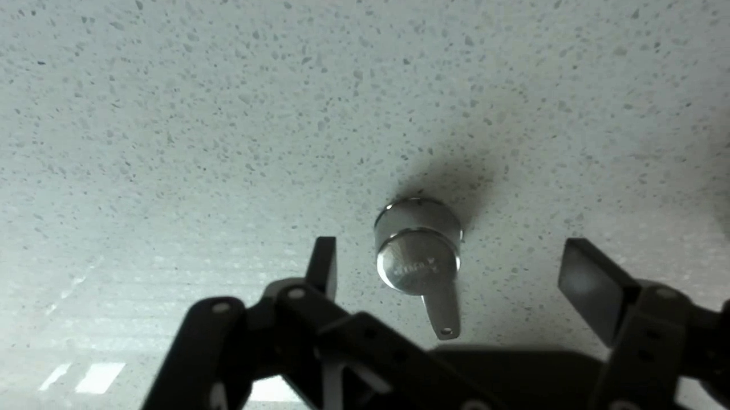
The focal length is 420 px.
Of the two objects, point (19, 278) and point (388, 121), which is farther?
point (19, 278)

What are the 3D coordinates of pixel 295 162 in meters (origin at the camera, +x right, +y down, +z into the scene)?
(-0.042, -0.026, 0.243)

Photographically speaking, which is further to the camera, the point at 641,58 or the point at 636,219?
the point at 636,219

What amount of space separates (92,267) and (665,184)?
0.370 metres

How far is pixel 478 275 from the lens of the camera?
0.277 m

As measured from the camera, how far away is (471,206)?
9.86 inches

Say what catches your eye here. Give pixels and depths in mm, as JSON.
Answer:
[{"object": "speckled countertop", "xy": [171, 125], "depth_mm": 235}]

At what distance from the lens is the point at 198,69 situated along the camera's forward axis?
218 millimetres

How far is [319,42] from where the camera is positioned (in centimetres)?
20.8

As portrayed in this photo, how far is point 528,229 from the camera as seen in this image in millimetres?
256

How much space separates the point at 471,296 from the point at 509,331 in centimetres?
4.4

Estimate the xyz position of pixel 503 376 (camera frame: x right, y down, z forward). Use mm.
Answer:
(28, 35, 87)

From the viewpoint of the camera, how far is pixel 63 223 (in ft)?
0.906

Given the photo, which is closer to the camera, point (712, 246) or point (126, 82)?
point (126, 82)

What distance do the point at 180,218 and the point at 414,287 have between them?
0.154m

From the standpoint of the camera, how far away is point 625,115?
0.217 m

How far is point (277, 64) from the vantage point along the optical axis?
0.214 meters

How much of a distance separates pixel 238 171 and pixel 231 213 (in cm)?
3.1
